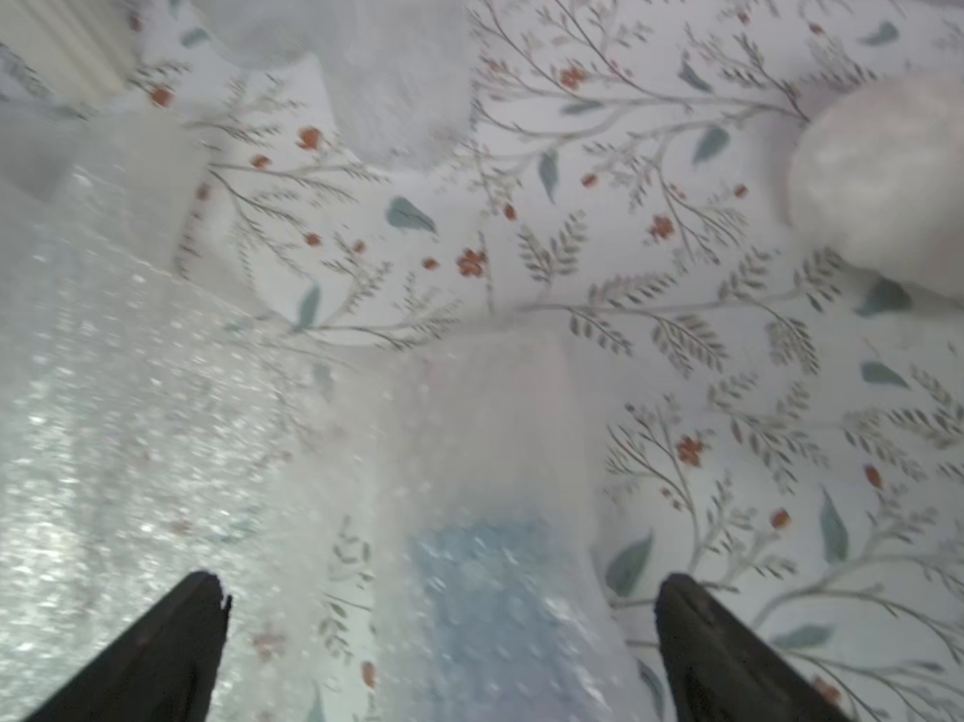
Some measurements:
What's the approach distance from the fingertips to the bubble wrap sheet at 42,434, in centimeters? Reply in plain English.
About 14 cm along the axis.
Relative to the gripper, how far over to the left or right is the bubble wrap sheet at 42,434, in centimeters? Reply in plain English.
It's 21 cm to the left.
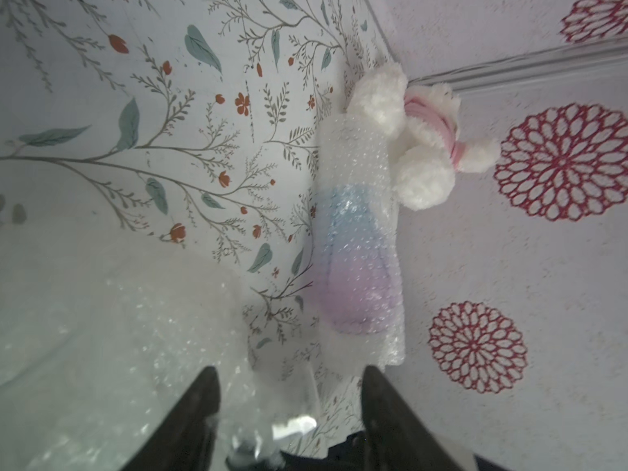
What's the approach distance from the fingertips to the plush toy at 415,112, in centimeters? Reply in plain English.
About 39 cm along the axis.
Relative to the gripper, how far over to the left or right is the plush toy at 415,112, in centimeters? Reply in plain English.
It's 19 cm to the right.
